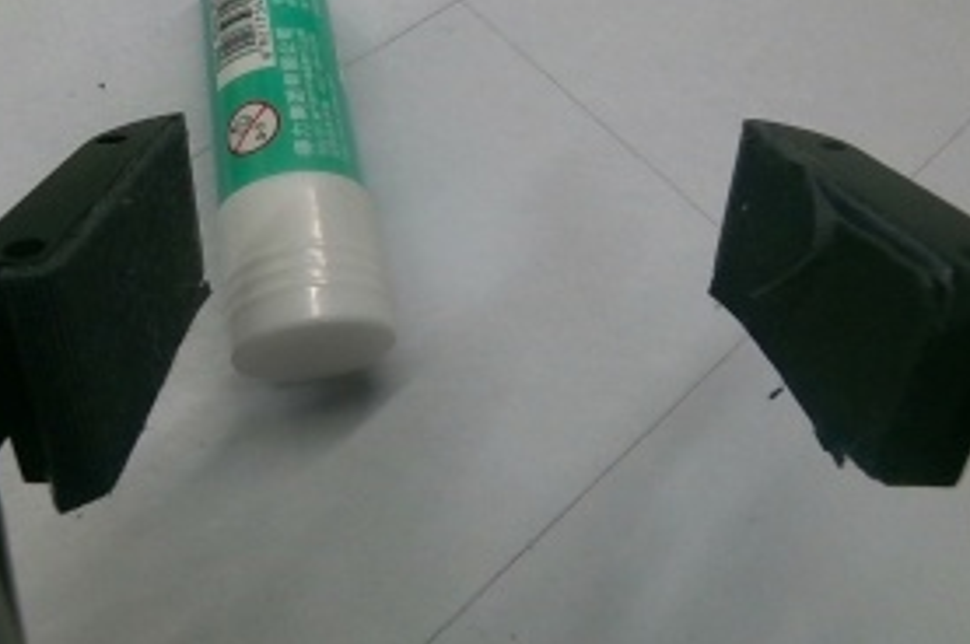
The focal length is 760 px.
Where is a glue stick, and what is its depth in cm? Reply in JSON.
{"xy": [309, 313], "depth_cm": 10.7}
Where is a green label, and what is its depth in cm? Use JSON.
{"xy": [281, 131], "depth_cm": 12.1}
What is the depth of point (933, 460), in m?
0.078
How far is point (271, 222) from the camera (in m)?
0.114
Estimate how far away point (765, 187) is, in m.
0.096
